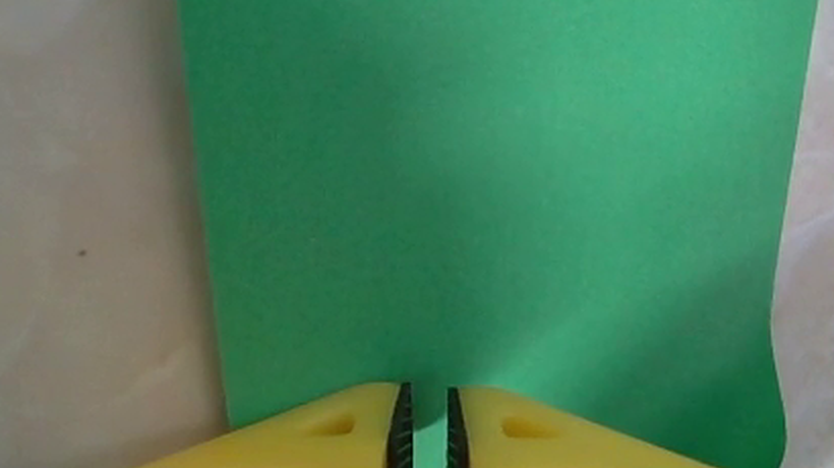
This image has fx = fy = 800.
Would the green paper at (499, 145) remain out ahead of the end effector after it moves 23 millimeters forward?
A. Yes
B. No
B
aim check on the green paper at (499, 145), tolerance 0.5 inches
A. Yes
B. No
B
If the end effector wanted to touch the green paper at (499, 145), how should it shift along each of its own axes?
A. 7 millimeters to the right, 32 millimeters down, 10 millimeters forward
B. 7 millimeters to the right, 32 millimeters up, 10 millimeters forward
B
